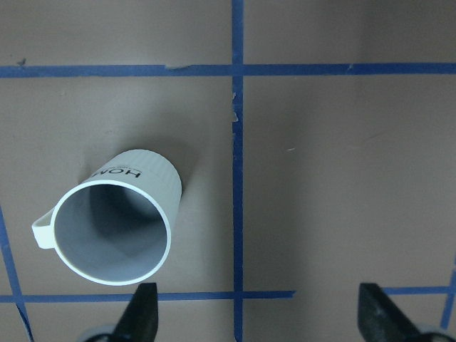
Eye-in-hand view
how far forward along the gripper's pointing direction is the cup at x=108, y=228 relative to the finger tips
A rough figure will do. 14 cm in the pointing direction.
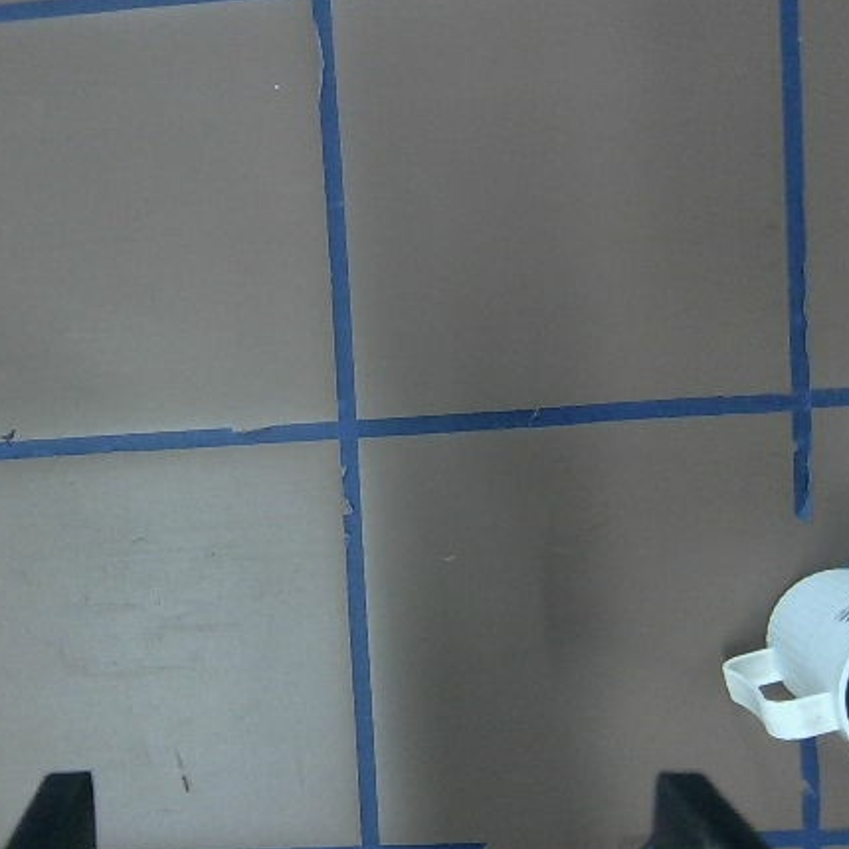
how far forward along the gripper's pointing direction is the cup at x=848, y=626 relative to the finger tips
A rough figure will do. 26 cm in the pointing direction.
